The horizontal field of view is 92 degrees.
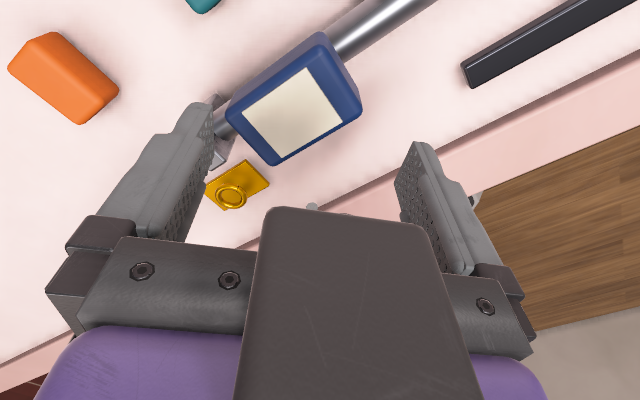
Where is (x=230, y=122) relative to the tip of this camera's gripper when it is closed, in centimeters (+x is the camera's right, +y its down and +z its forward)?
(-4.7, -1.8, 2.3)

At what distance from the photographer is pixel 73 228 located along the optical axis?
0.40 m

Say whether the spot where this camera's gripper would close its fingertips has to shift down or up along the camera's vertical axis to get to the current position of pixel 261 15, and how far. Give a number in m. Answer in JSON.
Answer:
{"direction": "up", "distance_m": 0.117}

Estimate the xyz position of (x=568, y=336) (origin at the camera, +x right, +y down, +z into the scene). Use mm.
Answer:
(1657, 910, 2084)

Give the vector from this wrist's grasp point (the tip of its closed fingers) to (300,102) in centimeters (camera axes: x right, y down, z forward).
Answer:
(-0.7, -2.7, 1.3)

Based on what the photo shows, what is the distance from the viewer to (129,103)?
0.29m

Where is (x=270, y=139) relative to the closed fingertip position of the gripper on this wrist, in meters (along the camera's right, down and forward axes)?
(-0.025, -0.009, 0.028)

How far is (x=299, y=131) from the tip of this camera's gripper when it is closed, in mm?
29

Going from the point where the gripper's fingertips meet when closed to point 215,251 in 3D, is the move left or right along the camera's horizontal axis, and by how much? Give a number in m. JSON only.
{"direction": "left", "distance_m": 0.020}

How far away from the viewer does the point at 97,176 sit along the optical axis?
34.4 cm

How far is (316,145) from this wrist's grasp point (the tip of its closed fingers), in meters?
0.16

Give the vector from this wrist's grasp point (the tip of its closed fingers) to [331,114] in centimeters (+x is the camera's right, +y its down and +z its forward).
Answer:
(1.0, -2.1, 1.7)

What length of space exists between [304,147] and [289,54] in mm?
52

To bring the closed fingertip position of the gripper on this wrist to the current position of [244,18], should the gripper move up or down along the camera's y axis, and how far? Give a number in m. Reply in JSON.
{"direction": "up", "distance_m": 0.115}

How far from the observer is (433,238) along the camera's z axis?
12.1 cm

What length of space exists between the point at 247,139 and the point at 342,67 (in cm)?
6.8

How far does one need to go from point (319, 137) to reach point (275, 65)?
0.156 feet

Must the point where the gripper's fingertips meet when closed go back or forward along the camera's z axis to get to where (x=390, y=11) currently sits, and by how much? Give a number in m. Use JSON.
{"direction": "forward", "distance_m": 0.038}

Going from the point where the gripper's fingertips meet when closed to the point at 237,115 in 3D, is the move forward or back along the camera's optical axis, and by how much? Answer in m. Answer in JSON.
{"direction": "forward", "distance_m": 0.020}

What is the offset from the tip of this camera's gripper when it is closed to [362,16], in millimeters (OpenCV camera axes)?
(31, -90, 42)
